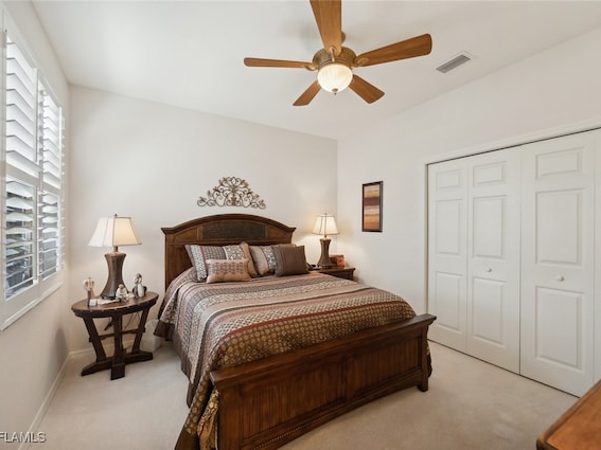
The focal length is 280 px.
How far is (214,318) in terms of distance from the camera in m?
1.88

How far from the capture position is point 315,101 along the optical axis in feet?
10.6

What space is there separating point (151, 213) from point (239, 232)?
3.35 feet

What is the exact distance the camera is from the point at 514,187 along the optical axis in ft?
8.17

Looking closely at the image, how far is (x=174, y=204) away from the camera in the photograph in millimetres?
3409

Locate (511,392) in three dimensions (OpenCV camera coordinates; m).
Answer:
(1.70, 1.35, 2.19)

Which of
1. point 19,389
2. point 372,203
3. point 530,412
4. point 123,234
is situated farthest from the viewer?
point 372,203

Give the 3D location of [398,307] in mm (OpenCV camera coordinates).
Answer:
(785, 662, 2221)

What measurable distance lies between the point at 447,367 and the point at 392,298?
103cm

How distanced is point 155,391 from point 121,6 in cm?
280

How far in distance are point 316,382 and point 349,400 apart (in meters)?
0.33

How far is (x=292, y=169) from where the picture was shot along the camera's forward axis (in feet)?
13.9

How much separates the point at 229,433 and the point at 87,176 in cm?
283

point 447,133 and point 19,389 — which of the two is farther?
point 447,133

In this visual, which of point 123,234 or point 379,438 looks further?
point 123,234

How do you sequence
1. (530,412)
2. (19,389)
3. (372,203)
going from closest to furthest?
(19,389) < (530,412) < (372,203)

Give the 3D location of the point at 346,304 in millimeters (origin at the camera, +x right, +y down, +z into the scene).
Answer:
(342, 590, 2073)

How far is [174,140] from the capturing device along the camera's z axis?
11.2 feet

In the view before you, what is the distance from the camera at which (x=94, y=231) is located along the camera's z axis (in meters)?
2.93

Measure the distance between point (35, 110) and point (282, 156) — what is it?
2706 millimetres

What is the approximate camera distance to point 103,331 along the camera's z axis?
2.99 m

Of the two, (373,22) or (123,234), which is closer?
(373,22)

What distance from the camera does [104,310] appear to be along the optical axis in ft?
7.99
